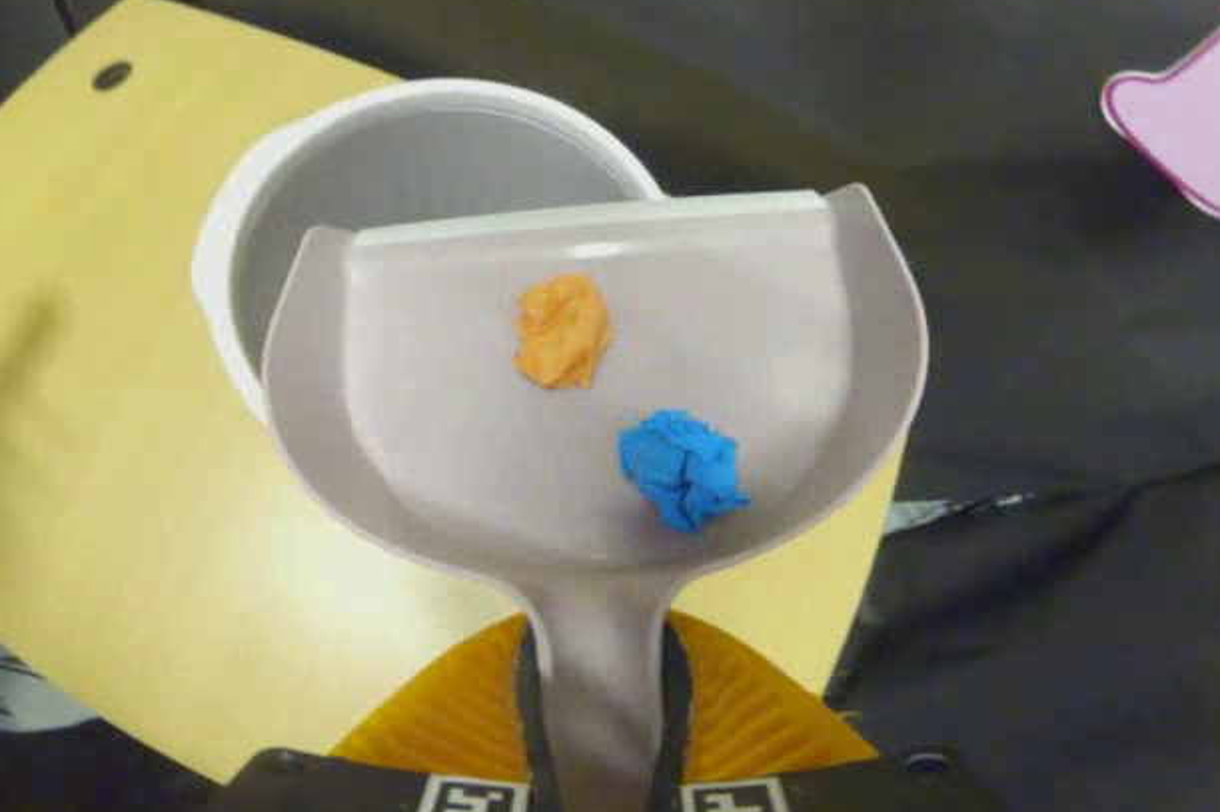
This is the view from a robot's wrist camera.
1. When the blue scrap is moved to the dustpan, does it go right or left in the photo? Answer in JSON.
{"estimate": "left"}
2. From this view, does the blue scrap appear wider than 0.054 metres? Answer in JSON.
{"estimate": false}
